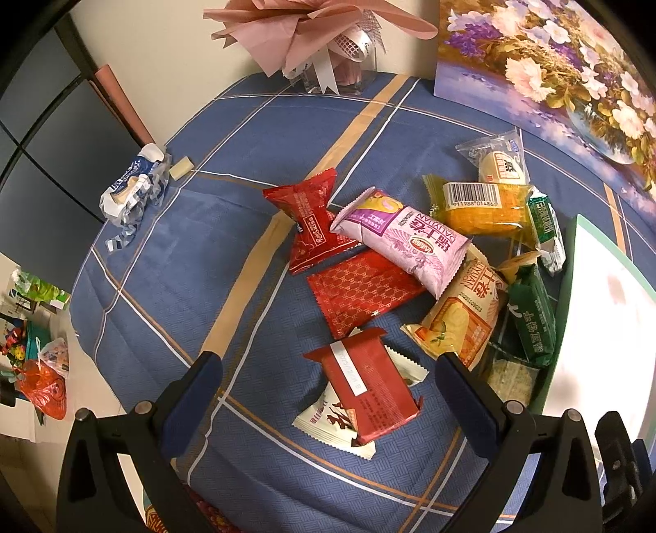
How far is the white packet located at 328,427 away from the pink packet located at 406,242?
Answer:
13.9 centimeters
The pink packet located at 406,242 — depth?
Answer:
16.4 centimeters
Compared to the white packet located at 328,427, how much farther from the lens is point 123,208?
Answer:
11.5 centimeters
